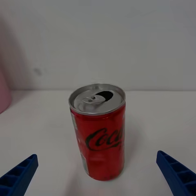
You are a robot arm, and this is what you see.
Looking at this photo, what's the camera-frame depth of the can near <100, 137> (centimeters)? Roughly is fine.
It's 14 centimetres away.

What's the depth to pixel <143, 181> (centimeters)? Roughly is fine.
18 centimetres or so.

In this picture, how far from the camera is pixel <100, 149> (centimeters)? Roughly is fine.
15 centimetres.

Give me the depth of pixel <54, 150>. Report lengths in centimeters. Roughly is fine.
Close to 23 centimetres.

